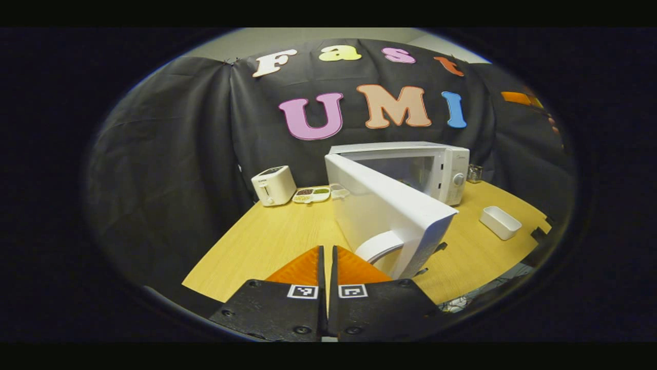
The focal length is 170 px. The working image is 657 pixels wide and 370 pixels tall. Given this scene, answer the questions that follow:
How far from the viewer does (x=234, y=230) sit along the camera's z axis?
45.1 cm

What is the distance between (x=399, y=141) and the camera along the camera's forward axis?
27.79 inches

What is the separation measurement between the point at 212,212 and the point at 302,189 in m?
0.442

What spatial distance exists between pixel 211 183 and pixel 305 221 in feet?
1.564

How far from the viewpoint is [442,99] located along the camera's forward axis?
575 mm

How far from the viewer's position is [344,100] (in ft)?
2.110

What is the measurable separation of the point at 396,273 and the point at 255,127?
0.845 m

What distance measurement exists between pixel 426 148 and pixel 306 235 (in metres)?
0.412

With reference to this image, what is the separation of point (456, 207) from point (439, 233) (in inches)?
17.83

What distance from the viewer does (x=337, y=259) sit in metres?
0.116

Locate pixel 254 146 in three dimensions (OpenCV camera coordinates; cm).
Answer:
(-37.6, -24.3, 75.3)

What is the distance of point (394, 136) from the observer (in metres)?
0.699

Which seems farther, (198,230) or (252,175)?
(252,175)

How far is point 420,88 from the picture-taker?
56.9 centimetres

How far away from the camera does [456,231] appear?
12.13 inches

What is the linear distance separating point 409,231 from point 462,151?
15.99 inches

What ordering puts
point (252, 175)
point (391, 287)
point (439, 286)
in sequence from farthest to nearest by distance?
point (252, 175), point (439, 286), point (391, 287)

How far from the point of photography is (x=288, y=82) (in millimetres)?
616

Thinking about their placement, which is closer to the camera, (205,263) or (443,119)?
(205,263)

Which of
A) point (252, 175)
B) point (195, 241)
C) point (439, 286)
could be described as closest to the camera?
point (439, 286)

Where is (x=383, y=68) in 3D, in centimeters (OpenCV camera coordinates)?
(26.5, -65.5, 55.0)

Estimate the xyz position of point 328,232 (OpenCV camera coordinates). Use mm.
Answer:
(1, 133, 424)
